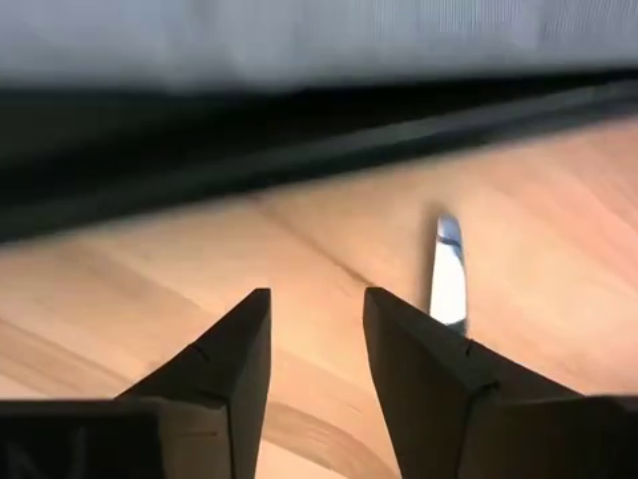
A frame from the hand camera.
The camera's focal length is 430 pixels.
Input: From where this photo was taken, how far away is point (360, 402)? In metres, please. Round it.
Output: roughly 0.18 metres
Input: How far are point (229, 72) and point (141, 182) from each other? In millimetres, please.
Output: roughly 45 millimetres
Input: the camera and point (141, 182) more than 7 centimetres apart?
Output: yep
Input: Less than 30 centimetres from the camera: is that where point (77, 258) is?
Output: yep
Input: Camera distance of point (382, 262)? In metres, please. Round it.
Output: roughly 0.15 metres
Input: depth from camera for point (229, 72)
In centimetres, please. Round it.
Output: roughly 11 centimetres
